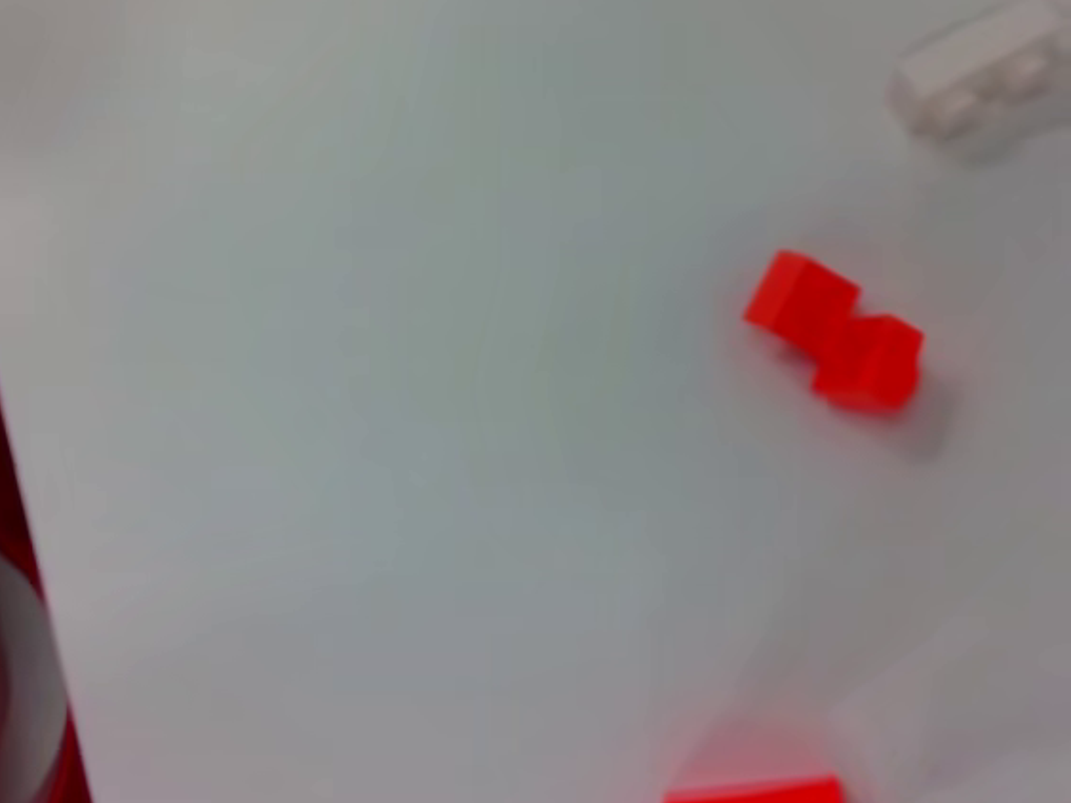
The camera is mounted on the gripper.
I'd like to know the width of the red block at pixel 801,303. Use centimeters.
~1.8 centimeters
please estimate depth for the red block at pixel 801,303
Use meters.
~0.227 meters
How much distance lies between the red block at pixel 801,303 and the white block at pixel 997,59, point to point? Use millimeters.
~63 millimeters
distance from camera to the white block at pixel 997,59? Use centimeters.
~23.2 centimeters
